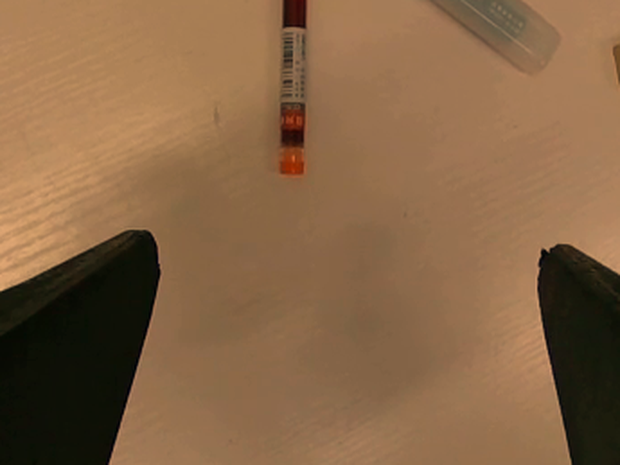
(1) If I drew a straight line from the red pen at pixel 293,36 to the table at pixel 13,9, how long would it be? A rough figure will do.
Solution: 102mm
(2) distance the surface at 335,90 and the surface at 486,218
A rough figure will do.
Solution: 85mm
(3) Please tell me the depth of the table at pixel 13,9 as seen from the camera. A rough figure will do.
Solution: 260mm
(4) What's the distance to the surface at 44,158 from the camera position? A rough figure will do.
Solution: 266mm
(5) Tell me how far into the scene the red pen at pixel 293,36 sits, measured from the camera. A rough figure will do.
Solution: 273mm
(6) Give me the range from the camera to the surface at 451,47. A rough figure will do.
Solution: 294mm
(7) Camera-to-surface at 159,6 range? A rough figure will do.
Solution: 270mm
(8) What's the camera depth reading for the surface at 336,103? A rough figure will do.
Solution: 286mm
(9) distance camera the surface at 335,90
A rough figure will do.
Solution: 285mm
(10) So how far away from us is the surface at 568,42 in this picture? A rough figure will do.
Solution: 305mm
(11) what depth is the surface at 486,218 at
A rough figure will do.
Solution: 301mm
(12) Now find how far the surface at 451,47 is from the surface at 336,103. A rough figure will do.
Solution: 57mm
